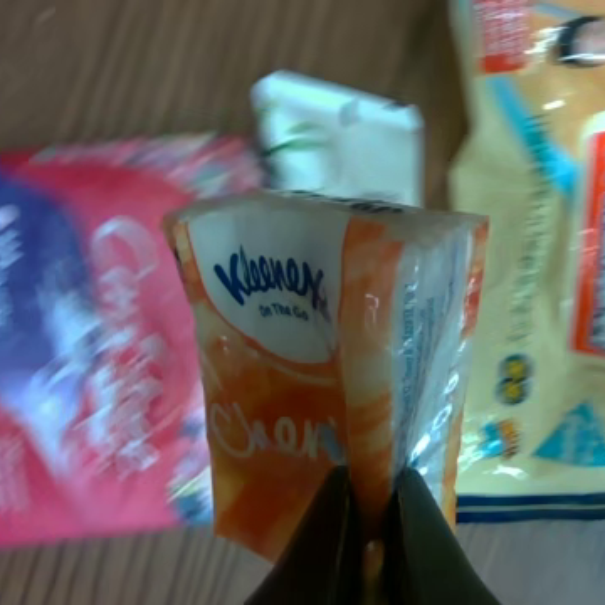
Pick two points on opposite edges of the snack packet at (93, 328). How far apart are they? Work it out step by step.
Physical size ≈ 12.7 cm
Opposite edges: (72, 147), (118, 532)
Size in pixels = √((118 − 72)² + (532 − 147)²) = 388 px
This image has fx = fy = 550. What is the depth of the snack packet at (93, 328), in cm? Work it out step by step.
Distance from the camera = focal length × physical size / size in pixels = 550 × 12.7 / 388 = 18.0 cm
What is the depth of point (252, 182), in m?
0.177
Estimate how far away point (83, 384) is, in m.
0.174
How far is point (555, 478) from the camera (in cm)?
22.0
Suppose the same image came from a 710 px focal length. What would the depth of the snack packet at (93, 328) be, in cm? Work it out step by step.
Distance from the camera = focal length × physical size / size in pixels = 710 × 12.7 / 388 = 23.2 cm
